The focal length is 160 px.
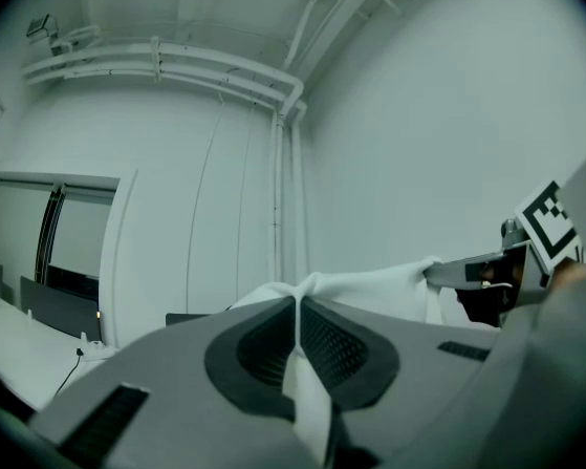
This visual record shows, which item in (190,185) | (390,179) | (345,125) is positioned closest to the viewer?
(390,179)

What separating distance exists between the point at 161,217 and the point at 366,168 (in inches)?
53.99

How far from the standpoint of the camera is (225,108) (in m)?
1.162

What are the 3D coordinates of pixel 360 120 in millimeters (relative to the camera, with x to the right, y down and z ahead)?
(519, -880, 981)

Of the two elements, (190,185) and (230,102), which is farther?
(230,102)

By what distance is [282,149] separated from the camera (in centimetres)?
135.5

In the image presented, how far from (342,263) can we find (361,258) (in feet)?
0.593

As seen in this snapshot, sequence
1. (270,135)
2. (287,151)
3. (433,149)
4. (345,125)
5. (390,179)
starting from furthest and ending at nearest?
1. (287,151)
2. (270,135)
3. (345,125)
4. (390,179)
5. (433,149)

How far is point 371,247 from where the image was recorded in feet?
3.006

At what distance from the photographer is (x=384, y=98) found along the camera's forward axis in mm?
764

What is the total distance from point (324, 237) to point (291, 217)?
33.0 centimetres

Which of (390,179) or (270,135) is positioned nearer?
(390,179)

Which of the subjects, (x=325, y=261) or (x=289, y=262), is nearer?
(x=289, y=262)

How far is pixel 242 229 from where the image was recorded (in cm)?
105.1

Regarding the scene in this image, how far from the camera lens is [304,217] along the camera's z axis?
1.241 metres

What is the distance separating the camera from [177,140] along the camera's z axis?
0.928 m

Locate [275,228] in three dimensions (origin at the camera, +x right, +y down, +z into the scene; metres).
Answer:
(-0.124, -0.043, 1.090)

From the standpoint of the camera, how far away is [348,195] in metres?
1.102

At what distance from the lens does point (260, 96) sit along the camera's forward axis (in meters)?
1.224

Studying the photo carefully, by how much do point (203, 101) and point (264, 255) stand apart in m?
1.515

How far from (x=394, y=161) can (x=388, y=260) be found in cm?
58.4

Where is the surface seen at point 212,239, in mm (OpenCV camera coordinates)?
(-513, 39, 950)

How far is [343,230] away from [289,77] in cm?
141.8
